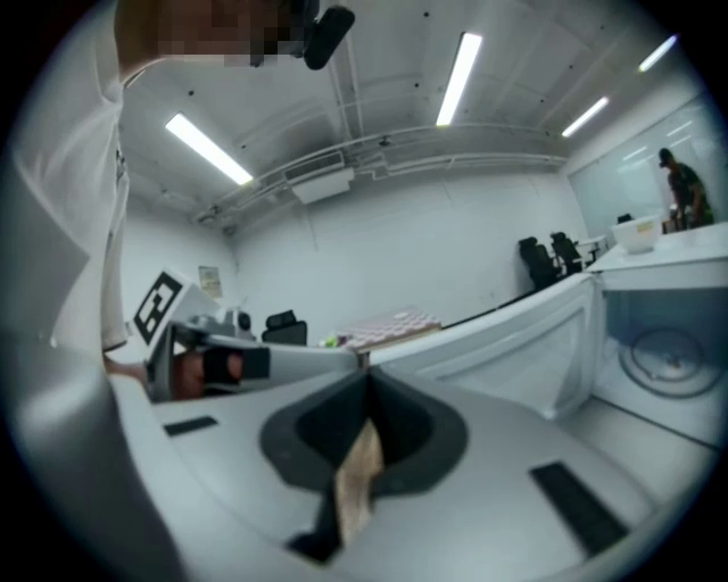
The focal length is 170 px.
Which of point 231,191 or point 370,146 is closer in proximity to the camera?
point 231,191

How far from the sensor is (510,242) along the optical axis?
2.71 m

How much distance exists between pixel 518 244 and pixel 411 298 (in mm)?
2460

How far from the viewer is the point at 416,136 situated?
2418 mm

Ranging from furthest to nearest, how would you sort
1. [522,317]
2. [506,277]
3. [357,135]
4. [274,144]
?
[506,277] > [357,135] > [274,144] > [522,317]

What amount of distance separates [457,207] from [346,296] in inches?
104.42

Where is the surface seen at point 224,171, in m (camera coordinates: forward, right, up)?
(1.398, -1.642, 1.319)

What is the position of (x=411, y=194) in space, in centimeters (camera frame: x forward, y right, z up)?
(293.7, 81.7, 170.3)

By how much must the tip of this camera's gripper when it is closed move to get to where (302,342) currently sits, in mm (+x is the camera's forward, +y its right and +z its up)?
(1519, -659, -528)

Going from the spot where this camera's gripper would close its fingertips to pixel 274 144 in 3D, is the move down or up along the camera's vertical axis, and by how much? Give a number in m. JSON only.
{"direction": "up", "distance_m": 2.152}

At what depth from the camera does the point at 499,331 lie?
0.17 m

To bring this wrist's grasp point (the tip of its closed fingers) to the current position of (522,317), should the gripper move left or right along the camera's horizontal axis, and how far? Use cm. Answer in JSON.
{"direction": "right", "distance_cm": 19.2}

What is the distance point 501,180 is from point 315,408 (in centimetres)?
460.0

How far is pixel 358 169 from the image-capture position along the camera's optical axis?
2468 millimetres

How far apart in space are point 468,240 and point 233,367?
135.34 inches

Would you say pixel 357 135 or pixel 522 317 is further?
pixel 357 135

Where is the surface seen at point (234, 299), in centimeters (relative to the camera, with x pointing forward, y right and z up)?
(289.3, -263.2, -27.6)

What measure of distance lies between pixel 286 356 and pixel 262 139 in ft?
9.94

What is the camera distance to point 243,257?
313.7 centimetres

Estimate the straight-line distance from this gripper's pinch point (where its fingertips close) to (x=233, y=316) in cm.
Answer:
12.4

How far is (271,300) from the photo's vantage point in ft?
9.98

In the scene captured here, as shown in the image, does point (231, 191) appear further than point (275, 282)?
No

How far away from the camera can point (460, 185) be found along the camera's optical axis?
2857mm

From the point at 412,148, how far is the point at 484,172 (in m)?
1.67

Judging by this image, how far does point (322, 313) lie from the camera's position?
2958mm

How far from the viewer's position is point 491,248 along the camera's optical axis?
2.75 m

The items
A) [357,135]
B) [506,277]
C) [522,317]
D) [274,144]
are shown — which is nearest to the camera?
[522,317]
